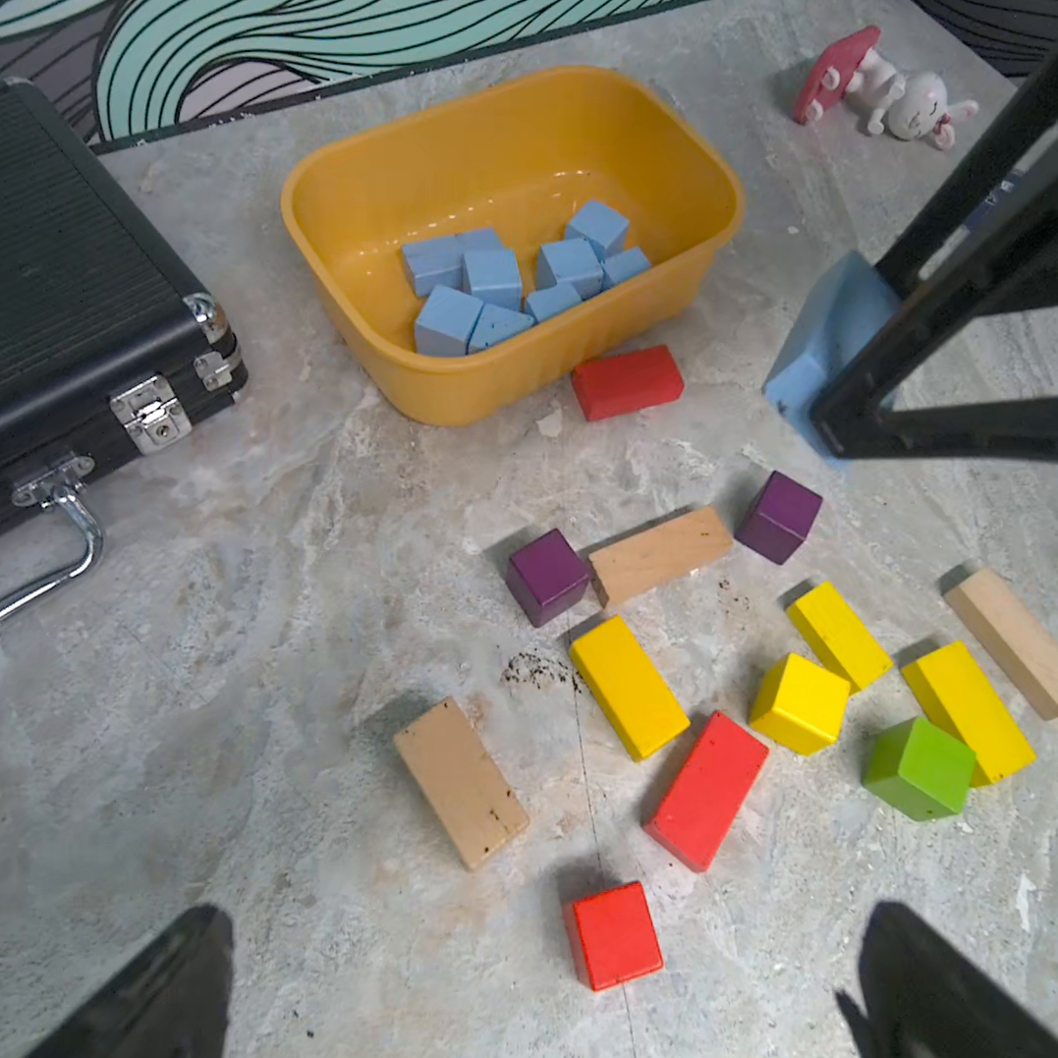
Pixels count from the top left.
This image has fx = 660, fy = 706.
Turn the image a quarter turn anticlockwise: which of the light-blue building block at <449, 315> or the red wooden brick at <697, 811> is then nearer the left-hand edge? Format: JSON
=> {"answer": "the light-blue building block"}
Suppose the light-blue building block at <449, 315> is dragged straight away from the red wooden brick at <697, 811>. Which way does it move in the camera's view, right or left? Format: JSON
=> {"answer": "left"}
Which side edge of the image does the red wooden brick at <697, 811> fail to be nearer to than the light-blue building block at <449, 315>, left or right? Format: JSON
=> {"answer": "left"}
